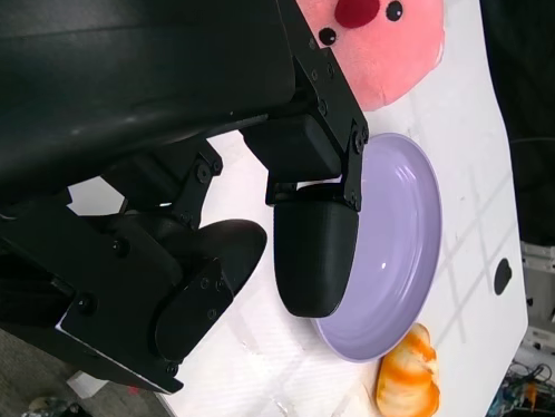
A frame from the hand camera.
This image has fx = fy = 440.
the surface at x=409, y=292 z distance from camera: 450 mm
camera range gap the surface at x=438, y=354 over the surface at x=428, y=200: 106 mm
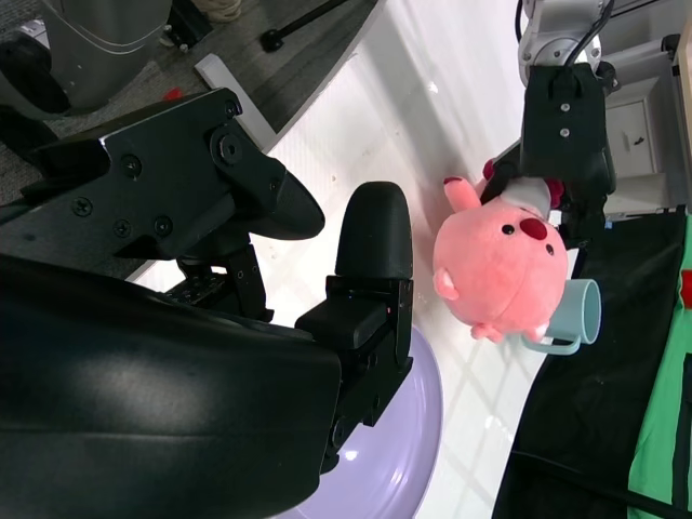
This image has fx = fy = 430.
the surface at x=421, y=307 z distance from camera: 445 mm
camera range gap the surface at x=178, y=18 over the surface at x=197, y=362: 875 mm
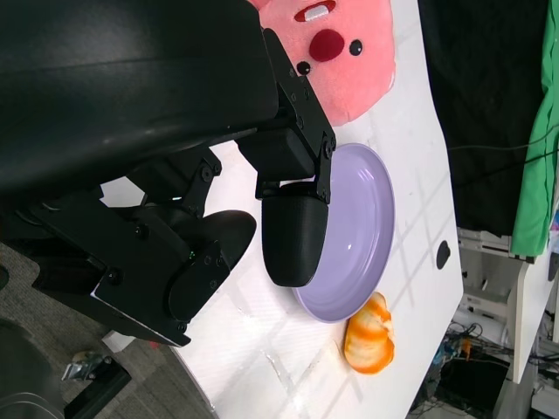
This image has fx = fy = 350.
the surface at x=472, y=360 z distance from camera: 2510 mm
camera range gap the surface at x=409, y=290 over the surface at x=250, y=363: 262 mm
